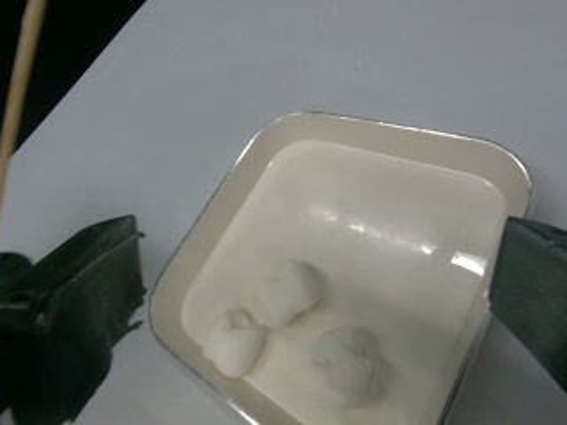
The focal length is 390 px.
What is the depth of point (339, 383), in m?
0.158
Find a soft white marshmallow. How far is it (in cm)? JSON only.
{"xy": [233, 346], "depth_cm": 17.6}
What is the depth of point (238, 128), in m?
0.277
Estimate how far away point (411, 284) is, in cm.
16.9
